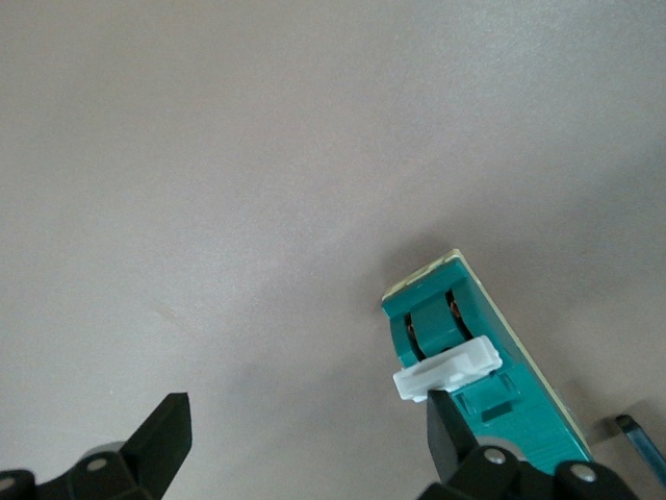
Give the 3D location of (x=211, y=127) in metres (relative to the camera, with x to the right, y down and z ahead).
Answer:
(-0.070, -0.070, 0.227)

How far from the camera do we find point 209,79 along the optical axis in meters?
0.221

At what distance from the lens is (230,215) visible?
23.4 cm

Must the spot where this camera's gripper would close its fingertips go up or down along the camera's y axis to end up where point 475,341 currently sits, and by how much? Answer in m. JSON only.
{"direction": "up", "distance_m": 0.024}

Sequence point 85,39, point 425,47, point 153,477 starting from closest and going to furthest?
point 153,477, point 425,47, point 85,39

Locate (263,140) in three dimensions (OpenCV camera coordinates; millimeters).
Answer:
(-39, -61, 220)

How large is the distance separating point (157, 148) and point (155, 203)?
0.033 m

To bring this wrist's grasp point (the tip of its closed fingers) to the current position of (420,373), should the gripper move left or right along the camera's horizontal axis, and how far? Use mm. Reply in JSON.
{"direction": "right", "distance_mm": 47}

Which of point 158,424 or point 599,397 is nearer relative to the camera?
point 158,424

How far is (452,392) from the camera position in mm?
178

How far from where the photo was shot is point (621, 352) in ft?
0.638

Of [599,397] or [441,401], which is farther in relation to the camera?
[599,397]

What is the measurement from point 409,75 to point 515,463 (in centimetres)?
16.7

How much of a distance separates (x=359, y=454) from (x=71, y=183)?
253 millimetres

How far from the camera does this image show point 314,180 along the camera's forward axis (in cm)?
21.7

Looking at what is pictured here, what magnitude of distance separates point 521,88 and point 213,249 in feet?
0.605

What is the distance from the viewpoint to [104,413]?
29.8 cm

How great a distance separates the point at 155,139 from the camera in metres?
0.238

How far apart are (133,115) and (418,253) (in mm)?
185

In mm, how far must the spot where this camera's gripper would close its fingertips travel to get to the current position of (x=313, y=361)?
77

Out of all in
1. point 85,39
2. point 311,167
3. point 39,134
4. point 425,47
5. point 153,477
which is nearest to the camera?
point 153,477

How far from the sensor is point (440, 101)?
7.56 inches

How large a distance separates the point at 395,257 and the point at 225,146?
11.4 centimetres

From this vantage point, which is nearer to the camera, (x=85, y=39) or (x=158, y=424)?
(x=158, y=424)

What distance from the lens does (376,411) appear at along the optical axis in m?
0.237

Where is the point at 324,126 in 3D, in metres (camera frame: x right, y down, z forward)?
(-0.006, -0.065, 0.210)

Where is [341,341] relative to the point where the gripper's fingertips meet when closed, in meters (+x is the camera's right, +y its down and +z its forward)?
(0.014, -0.008, 0.069)
